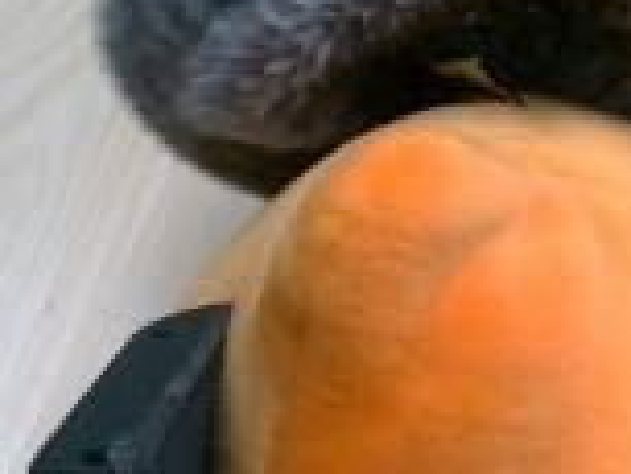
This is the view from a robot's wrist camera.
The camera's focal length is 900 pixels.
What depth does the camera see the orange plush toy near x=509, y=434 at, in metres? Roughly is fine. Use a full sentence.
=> Relative to the camera, the orange plush toy near x=509, y=434 sits at a depth of 0.07 metres.
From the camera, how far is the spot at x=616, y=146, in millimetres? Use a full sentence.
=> From the lens, the spot at x=616, y=146 is about 95 millimetres away.
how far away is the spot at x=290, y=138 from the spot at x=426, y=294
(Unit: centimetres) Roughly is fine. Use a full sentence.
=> In the real scene, the spot at x=426, y=294 and the spot at x=290, y=138 are separated by 6 centimetres, point to point.
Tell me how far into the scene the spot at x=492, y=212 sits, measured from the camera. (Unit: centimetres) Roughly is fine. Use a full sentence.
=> The range from the camera to the spot at x=492, y=212 is 8 centimetres.
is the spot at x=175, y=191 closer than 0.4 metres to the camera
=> Yep
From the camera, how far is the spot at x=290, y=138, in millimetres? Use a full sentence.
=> The depth of the spot at x=290, y=138 is 132 millimetres.
